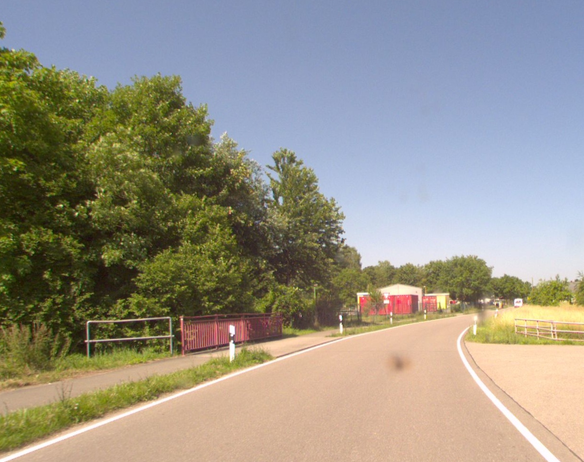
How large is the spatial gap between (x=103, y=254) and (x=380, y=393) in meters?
13.4

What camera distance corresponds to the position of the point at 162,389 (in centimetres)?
876

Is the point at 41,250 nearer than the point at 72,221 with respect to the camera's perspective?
Yes

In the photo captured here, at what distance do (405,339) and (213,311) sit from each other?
8631mm

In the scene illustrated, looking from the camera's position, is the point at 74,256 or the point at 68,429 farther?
the point at 74,256

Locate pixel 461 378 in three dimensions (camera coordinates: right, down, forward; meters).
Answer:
(3.51, 3.00, 8.81)

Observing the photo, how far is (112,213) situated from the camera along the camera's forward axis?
18929 millimetres

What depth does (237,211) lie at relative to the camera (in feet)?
99.2

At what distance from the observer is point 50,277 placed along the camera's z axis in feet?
58.6

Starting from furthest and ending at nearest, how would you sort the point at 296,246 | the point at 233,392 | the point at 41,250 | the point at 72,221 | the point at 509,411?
the point at 296,246 → the point at 72,221 → the point at 41,250 → the point at 233,392 → the point at 509,411

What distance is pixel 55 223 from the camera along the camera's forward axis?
19798mm

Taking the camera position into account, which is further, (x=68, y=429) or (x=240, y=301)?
(x=240, y=301)

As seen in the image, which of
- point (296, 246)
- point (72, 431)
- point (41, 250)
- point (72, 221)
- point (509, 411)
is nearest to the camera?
point (509, 411)

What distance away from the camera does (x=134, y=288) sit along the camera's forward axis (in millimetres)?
19964

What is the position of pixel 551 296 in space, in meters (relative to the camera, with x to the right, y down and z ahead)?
(36.97, 8.79, 59.28)

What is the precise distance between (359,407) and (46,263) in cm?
1465

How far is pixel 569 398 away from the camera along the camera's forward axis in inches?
250

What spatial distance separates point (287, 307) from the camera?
28.4 m

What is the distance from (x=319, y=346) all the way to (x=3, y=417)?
12098 millimetres

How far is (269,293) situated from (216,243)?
10119 mm

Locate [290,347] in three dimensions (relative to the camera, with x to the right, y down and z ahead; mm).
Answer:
(12, 4297, 17299)

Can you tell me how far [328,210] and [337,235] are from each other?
78.3 inches

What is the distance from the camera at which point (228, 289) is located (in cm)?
1913
